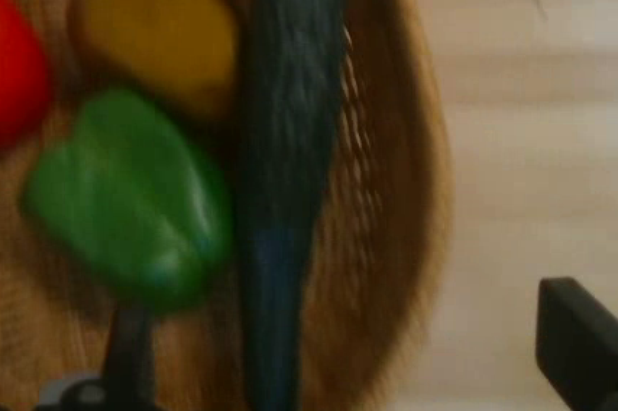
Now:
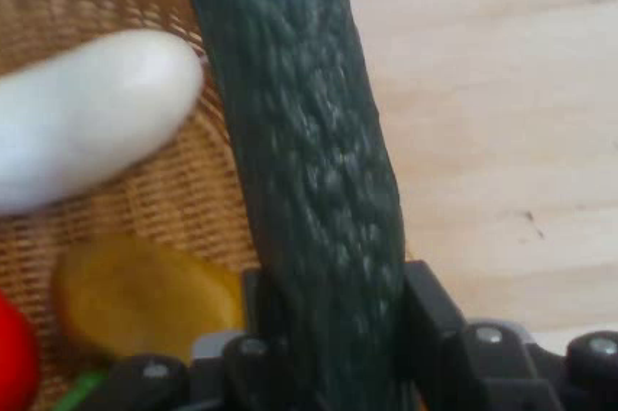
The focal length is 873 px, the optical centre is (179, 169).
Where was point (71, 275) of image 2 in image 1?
out of view
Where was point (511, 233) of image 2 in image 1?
[520, 16]
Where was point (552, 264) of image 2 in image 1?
[554, 48]
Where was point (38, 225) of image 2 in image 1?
out of view
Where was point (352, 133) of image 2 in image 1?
moved
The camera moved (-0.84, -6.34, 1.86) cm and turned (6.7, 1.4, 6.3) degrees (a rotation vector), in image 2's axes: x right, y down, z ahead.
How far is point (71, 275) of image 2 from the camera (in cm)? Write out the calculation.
Same point in image 1: out of view, so can't triangulate
Depth by eye ≈ 33.5 cm
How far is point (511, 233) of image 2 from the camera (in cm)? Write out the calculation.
Same point in image 1: (520, 16)
Lens distortion: small
Corrected for the turn = (520, 16) rotated by (-6.7, -1.4, -6.3) degrees = (478, 86)
Disparity in y = 86 − 233 = -147 px
Pixels from centre = 86 − 169 = -83 px
Depth = (focal length × move down − pixels from centre × move ahead) / disparity = (873 × (-6.34) − (-83) × 1.86) / (-147) = (-5534.82 − (-154.38)) / (-147) = -5380.44 / (-147) = 36.6 cm
